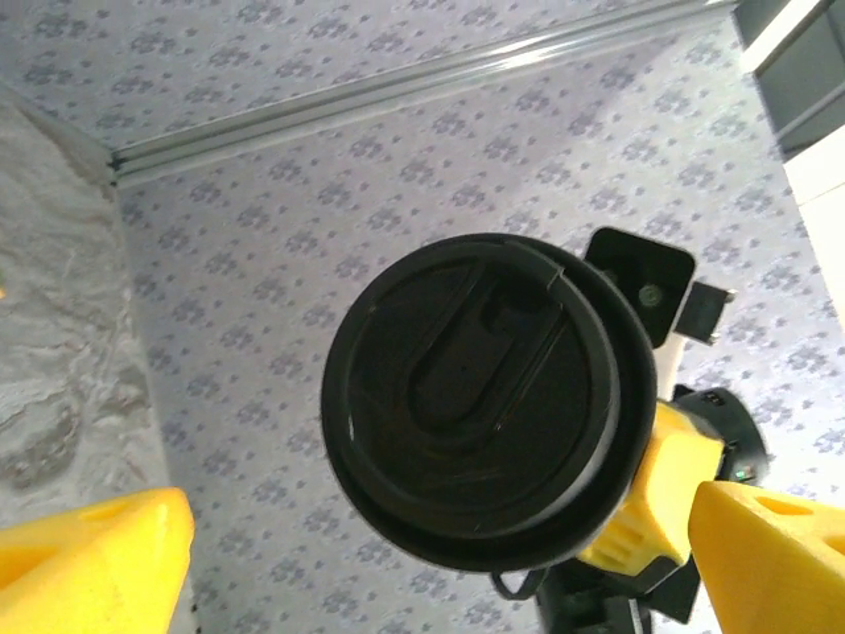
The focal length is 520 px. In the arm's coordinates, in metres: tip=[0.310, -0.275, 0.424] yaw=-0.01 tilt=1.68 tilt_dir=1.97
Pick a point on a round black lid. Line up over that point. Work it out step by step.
Round black lid: pixel (490, 398)
Where the gripper would land: left of the picture
Offset right in the picture ≈ -0.011 m (measured parallel to the ground, though from here the point appears right of the landing spot)
Offset up in the picture ≈ 0.027 m
Picture right, in the arm's axes = (cos(yaw), sin(yaw)) = (cos(-0.01), sin(-0.01)) = (1.000, -0.010)
Picture up, in the arm's axes = (-sin(yaw), cos(yaw)) = (0.010, 1.000)
Move = offset right × picture right + offset up × picture up = -0.011 × (1.000, -0.010) + 0.027 × (0.010, 1.000) = (-0.011, 0.027) m
Goal = tip + move = (0.310, -0.275) + (-0.011, 0.027) = (0.299, -0.248) m
Distance to move = √((-0.011)² + 0.027²) = 0.029 m
Lined up before the move (within 0.02 m)? 0.029 ≥ 0.02, so no
